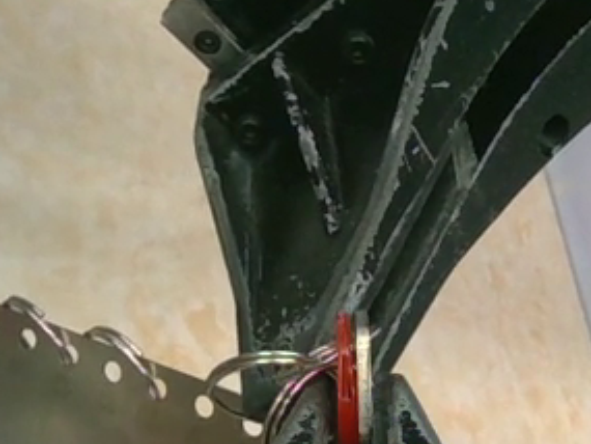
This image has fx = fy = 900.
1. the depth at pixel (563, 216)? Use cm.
Roughly 99.5 cm.
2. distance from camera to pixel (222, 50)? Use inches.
It's about 7.9 in away.
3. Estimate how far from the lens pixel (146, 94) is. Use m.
About 0.701 m from the camera.
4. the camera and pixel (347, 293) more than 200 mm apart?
no
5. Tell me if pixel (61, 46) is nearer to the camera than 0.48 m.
no
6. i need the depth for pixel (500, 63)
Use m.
Close to 0.179 m.
